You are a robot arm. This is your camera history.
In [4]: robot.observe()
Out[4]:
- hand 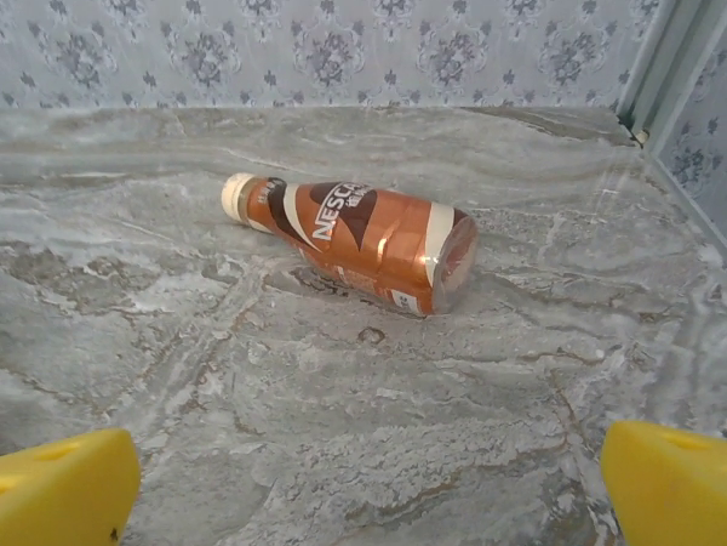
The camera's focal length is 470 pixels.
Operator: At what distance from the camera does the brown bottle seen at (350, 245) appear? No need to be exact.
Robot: 9 inches
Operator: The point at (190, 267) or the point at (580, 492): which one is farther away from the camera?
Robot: The point at (190, 267)
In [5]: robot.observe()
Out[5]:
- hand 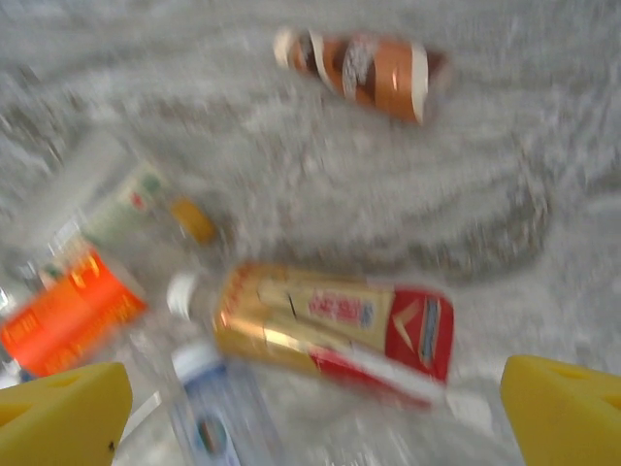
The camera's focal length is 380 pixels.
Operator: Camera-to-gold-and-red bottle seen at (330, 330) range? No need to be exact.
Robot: 8 inches
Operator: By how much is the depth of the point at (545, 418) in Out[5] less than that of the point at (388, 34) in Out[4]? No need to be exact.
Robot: 14 inches
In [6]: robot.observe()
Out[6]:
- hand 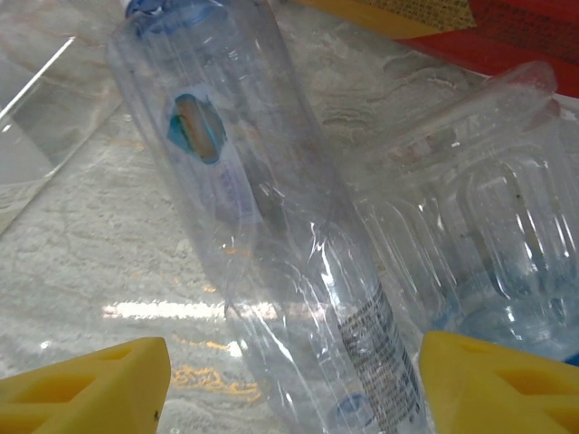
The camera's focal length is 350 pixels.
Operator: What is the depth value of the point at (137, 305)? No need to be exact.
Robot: 6 inches
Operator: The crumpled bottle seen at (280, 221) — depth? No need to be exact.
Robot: 6 inches
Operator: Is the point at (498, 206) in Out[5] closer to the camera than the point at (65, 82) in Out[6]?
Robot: Nope
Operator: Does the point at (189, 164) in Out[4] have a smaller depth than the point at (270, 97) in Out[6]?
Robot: Nope
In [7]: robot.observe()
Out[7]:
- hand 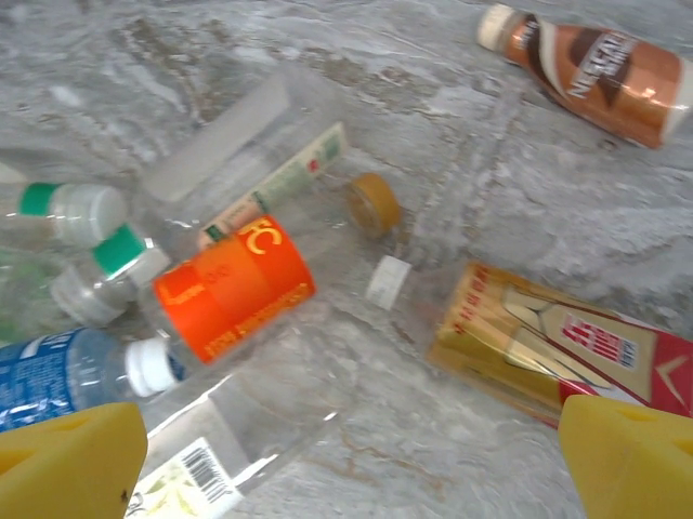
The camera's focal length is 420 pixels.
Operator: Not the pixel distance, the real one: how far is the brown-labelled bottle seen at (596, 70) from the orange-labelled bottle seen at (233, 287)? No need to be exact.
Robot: 11 inches
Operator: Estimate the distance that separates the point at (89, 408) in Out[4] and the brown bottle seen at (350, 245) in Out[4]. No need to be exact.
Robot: 6 inches
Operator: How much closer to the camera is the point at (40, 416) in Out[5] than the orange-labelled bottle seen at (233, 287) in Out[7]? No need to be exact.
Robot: 6 inches
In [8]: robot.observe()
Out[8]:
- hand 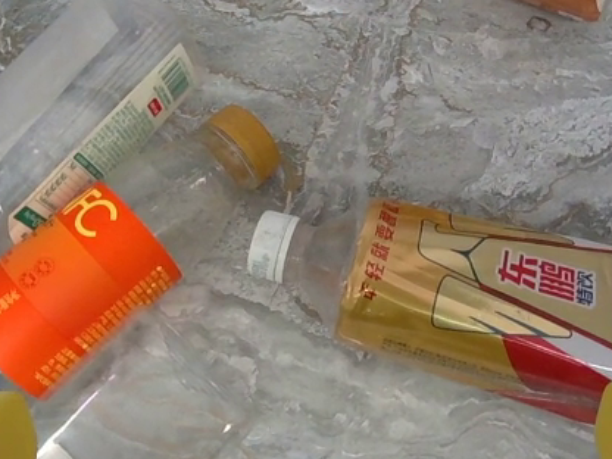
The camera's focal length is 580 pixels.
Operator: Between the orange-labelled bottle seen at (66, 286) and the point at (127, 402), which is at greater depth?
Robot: The point at (127, 402)
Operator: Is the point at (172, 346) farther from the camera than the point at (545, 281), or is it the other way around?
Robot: The point at (172, 346)
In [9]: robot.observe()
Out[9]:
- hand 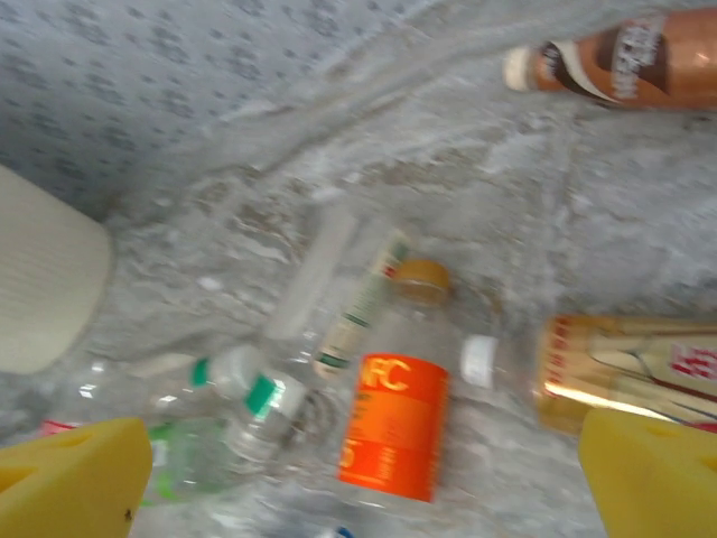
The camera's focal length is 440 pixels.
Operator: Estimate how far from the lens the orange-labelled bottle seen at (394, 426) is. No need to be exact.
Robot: 10 inches
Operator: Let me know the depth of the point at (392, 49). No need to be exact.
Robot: 19 inches
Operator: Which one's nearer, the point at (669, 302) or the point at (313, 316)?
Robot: The point at (669, 302)
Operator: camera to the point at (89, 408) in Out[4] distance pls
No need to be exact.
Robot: 9 inches
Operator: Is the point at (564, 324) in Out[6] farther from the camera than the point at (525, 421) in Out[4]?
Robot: Nope
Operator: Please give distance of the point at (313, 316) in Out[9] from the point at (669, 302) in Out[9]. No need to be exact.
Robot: 10 inches
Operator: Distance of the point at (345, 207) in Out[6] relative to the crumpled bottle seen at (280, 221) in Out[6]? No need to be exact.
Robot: 1 inch
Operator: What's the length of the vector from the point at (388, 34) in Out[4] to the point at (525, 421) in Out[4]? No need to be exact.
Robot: 14 inches
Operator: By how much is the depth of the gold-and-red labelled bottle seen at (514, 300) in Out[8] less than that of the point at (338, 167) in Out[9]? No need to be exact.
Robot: 9 inches
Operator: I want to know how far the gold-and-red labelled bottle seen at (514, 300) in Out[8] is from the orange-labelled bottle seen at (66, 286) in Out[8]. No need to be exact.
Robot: 7 inches
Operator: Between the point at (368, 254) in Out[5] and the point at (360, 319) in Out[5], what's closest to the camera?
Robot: The point at (360, 319) in Out[5]
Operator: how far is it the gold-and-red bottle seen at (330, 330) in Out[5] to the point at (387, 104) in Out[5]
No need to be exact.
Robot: 8 inches
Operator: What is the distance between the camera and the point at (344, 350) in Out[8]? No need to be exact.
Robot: 11 inches
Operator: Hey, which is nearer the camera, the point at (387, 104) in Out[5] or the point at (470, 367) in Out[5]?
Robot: The point at (470, 367) in Out[5]
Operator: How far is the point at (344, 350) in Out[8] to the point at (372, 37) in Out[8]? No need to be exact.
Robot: 7 inches
